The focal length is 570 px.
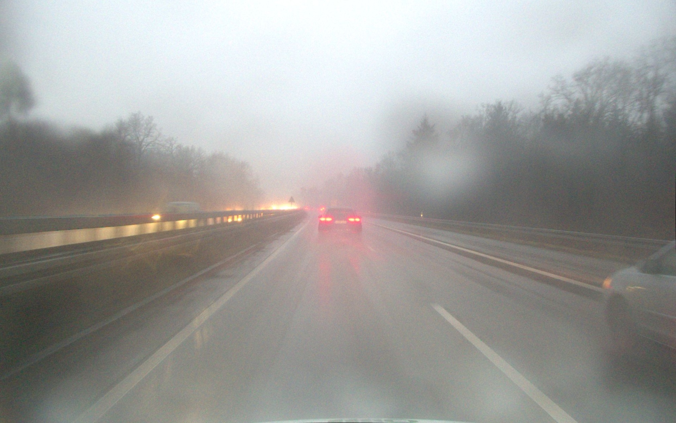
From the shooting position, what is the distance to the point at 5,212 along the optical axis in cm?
758

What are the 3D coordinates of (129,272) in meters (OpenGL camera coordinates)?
(-3.43, -0.98, -9.09)

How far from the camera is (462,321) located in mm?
7931

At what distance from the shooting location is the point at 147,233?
12.0 metres

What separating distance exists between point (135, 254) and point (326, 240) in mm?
13028

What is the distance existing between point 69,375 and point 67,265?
2.40 meters

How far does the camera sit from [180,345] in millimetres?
6503

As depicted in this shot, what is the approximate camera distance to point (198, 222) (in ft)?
57.5

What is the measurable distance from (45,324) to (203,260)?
7.90m

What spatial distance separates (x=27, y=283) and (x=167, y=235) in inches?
264

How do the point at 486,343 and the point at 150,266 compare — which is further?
the point at 150,266

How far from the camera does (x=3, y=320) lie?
641 cm

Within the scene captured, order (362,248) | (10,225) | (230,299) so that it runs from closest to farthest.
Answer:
(10,225)
(230,299)
(362,248)

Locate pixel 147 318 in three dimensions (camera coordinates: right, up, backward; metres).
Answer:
(-2.81, -1.50, -8.14)

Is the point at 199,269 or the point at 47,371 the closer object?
the point at 47,371

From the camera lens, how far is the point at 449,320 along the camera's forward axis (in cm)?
786

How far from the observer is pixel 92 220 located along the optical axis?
9.14 meters

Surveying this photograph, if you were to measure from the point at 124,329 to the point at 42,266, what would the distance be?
4.06 ft

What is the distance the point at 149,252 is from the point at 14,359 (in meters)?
4.92

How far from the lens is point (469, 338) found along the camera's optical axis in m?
6.89

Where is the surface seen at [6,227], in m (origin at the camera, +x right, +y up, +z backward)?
(-3.87, -0.21, -6.52)

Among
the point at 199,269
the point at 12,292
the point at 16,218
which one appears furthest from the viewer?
the point at 199,269

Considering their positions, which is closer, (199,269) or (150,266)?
(150,266)
